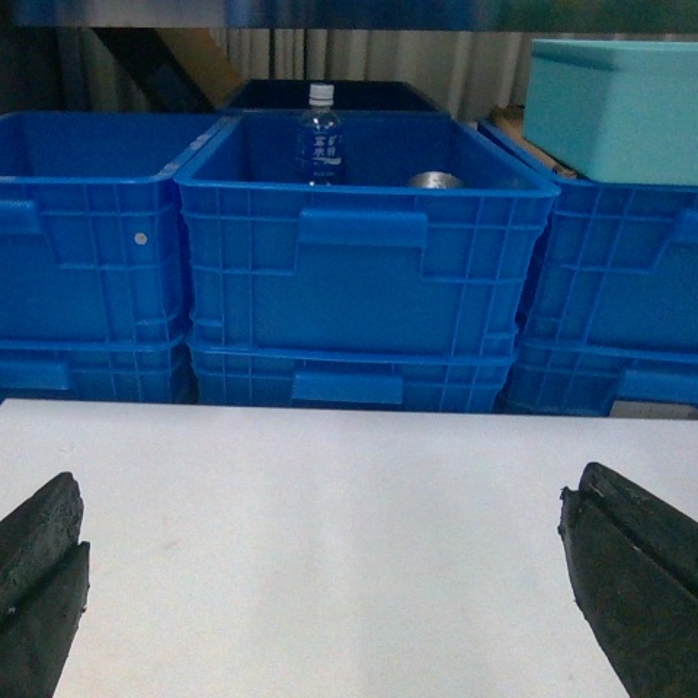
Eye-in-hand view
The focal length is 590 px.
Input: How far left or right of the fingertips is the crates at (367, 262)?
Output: right: 6.9 centimetres
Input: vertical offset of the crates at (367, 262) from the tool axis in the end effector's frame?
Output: down: 11.1 centimetres
